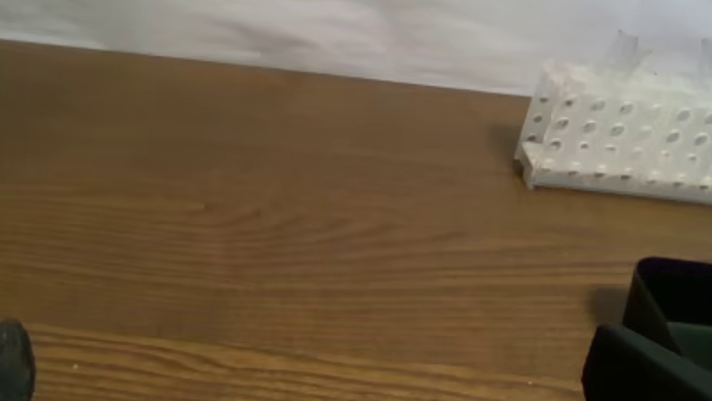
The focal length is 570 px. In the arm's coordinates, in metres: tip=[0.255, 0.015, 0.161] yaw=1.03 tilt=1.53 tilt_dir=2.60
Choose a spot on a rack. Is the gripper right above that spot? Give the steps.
Rack: at (649, 142)
Spot straight below the gripper: below the image
Offset right in the image ≈ 0.258 m
Offset up in the image ≈ 0.332 m
Image right, in the arm's axes = (cos(yaw), sin(yaw)) = (cos(1.03), sin(1.03)) = (0.515, 0.857)
Image up, in the arm's axes = (-sin(yaw), cos(yaw)) = (-0.857, 0.515)
Move = offset right × image right + offset up × image up = 0.258 × (0.515, 0.857) + 0.332 × (-0.857, 0.515) = (-0.152, 0.392) m
New position = tip + move = (0.255, 0.015) + (-0.152, 0.392) = (0.103, 0.407) m
Length of the move = √((-0.152)² + 0.392²) = 0.420 m
Lined up (within 0.02 m)? 0.420 ≥ 0.02, so no
